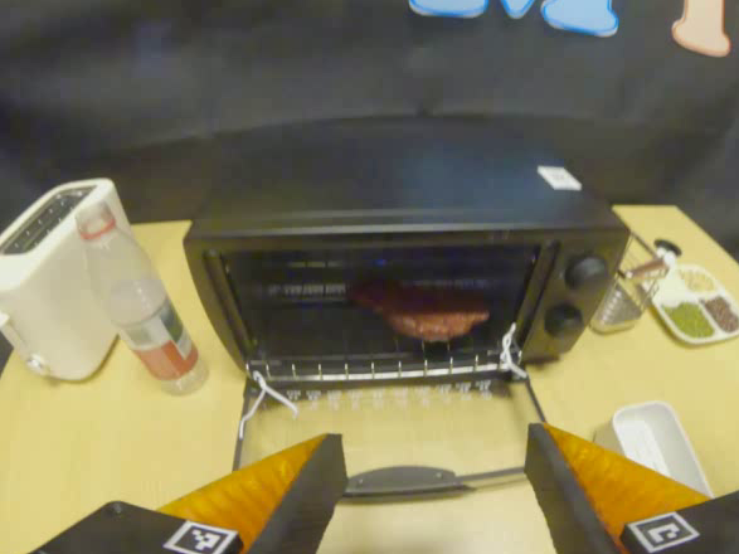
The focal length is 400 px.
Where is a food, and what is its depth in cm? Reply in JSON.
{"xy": [431, 314], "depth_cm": 36.1}
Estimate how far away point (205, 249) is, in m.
0.255
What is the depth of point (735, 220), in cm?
74.8
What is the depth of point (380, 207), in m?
0.291
